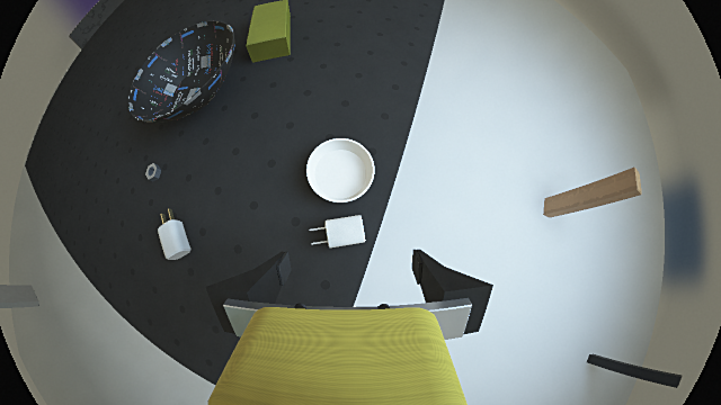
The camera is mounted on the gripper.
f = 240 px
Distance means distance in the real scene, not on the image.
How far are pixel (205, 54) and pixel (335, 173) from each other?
11 inches
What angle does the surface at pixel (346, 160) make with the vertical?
90°
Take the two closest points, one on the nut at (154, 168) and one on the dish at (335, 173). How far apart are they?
8 inches
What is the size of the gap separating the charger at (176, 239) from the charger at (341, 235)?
5 inches
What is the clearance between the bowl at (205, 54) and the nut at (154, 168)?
2 inches
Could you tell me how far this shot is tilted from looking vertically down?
12°
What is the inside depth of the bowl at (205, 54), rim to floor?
2 inches
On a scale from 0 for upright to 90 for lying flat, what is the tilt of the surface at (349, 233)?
89°
